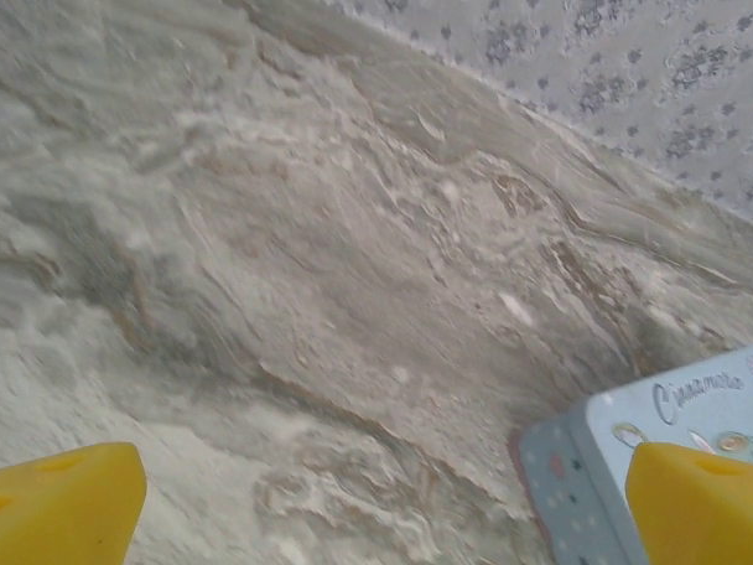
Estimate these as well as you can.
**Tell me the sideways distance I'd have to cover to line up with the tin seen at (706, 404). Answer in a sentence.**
The side offset from the fingertips to the tin seen at (706, 404) works out to 18.6cm right.

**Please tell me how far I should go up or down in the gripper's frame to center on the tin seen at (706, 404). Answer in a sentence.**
For the arm to point straight at the tin seen at (706, 404), its up/down shift in the tool frame is 10.7cm down.

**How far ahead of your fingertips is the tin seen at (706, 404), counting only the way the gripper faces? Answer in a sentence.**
Depth-wise, along the approach, the tin seen at (706, 404) lies in front of the fingers by 15.3cm.

